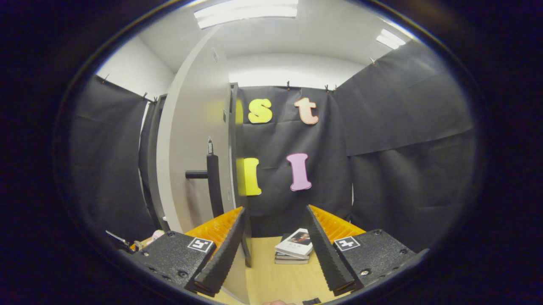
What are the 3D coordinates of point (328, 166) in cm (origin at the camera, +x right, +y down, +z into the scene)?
(53.4, 11.9, 121.0)

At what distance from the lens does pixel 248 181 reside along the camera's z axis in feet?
3.516

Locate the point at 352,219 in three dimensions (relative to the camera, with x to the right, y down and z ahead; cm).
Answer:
(81.6, 74.1, 106.4)

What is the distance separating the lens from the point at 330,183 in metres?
1.171

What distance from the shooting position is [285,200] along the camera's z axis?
1095mm

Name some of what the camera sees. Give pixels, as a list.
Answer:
- door (191, 161)

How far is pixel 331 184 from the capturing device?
1168 mm

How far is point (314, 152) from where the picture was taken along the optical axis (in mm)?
1223

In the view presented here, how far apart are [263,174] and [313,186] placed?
470 mm

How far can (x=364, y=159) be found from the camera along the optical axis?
104.1cm

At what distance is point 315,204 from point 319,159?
0.472 metres

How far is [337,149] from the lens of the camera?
4.124ft

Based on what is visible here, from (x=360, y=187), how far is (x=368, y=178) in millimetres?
136

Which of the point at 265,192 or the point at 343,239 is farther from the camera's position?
the point at 265,192

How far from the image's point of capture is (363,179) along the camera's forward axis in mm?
1036

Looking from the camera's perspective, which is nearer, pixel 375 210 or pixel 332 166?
pixel 375 210

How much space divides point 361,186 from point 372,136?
0.528 m

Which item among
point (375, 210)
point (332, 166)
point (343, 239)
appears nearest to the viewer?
point (343, 239)
